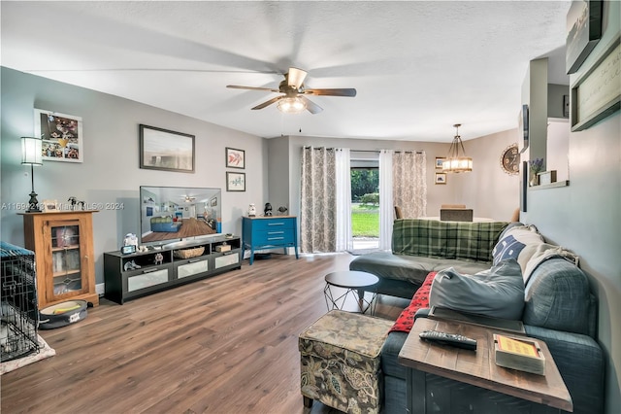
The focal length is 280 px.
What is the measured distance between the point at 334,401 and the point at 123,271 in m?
2.72

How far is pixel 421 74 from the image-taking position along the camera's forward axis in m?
2.87

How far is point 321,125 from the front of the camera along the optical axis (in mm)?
4895

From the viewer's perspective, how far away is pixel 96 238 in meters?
3.29

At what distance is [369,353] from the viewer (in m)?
1.37

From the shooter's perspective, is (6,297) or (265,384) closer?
(265,384)

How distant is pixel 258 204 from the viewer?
5656 mm

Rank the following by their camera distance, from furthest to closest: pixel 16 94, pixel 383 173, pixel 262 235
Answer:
pixel 383 173 > pixel 262 235 > pixel 16 94

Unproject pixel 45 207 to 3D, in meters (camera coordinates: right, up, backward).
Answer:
(-2.53, 0.00, -2.70)

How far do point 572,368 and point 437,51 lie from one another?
2342 mm

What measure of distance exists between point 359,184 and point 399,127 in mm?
1635

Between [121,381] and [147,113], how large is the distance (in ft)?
10.5

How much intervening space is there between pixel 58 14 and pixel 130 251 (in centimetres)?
229

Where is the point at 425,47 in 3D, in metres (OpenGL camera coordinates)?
(0.95, 1.32, -2.34)

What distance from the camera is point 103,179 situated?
3.34 metres

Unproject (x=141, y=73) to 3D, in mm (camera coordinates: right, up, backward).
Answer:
(-1662, 1310, -2783)

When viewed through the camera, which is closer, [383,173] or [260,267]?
[260,267]

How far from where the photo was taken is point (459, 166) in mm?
4742

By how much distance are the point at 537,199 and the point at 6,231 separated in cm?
473

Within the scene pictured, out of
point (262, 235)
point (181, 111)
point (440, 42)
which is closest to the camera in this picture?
point (440, 42)

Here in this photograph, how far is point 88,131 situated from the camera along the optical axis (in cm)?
322

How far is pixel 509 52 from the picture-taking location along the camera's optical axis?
2.43 m

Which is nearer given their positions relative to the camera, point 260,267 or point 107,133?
point 107,133
